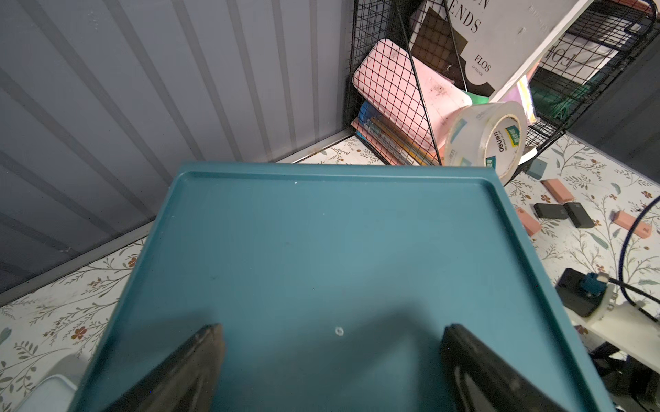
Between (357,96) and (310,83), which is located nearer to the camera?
(310,83)

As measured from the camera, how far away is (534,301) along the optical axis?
10.7 cm

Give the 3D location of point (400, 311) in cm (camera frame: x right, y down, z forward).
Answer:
(3.3, 4.6, 10.6)

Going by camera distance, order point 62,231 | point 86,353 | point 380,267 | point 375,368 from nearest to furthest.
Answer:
point 375,368
point 380,267
point 86,353
point 62,231

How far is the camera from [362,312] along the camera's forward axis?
10.6 centimetres

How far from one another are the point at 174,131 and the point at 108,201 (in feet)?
0.468

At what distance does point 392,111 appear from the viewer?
15.24 inches

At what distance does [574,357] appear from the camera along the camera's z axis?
9.1 cm

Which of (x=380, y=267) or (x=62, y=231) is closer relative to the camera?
(x=380, y=267)

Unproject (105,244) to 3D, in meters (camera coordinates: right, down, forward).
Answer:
(-0.343, 0.058, 0.353)

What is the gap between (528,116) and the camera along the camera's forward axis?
34.2 cm

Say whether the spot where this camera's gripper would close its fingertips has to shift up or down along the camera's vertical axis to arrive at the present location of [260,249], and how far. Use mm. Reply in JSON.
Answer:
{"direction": "up", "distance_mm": 28}

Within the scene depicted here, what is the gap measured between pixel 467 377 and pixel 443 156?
12.17 inches

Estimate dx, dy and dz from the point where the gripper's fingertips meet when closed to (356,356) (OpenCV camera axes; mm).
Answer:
(11, 9, 1)

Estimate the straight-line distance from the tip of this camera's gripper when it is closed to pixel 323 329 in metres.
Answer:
0.007

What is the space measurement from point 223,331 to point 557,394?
5.33 inches

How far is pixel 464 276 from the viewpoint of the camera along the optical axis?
0.114 meters

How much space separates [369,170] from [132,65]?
0.994 ft

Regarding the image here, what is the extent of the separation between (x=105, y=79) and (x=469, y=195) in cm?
37.6

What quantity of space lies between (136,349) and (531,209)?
53.7 cm

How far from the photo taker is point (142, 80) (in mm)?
276

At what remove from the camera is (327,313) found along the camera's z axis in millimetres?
105

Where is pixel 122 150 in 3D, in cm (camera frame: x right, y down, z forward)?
(-28.0, -6.9, 31.3)

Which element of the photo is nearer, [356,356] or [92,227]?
[356,356]

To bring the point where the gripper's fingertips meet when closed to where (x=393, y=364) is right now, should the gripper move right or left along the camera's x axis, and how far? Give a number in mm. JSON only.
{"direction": "right", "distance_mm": 26}

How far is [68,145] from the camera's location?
0.275m

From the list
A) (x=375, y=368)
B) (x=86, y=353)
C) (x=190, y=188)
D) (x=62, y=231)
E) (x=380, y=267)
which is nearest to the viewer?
(x=375, y=368)
